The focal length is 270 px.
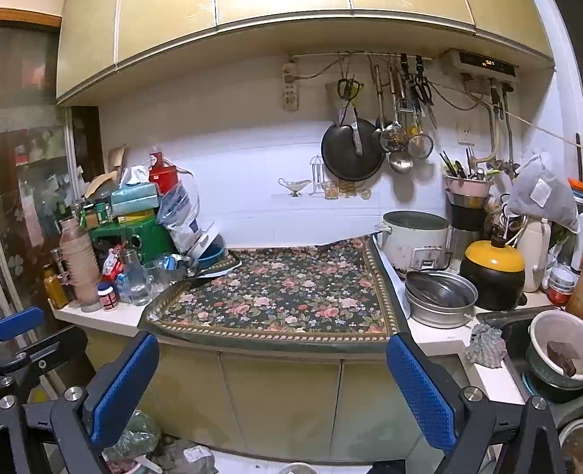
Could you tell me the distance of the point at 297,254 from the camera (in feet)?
3.677

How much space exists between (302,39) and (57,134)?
1.099 metres

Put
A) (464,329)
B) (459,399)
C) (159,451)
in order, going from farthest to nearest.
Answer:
1. (159,451)
2. (464,329)
3. (459,399)

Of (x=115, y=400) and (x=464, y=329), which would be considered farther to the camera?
(x=464, y=329)

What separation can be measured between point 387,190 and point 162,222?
2.842 feet

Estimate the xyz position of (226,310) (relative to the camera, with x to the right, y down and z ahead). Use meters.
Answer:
(-0.188, 0.212, 0.759)

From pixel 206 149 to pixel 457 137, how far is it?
1019 millimetres

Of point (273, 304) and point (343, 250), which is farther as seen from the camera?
point (343, 250)

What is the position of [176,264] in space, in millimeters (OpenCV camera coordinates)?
(-427, 98, 949)

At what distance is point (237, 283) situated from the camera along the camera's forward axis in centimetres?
92.4

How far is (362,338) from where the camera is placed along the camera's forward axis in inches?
23.90

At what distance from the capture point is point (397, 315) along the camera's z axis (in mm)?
682

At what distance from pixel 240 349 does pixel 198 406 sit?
40.7 cm

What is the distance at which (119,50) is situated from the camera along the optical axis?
0.654 meters

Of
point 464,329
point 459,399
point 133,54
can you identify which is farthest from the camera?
point 133,54

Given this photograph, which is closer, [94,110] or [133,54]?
[133,54]

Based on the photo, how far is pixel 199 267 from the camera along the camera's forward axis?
38.69 inches

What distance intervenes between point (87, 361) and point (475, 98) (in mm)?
2037

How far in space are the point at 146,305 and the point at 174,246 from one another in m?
0.339

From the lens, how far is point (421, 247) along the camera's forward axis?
79.5cm

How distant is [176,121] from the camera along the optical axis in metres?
1.023

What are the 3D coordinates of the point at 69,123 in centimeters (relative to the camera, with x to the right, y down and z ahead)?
(-100.7, -56.0, 87.0)

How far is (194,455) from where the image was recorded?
839 millimetres
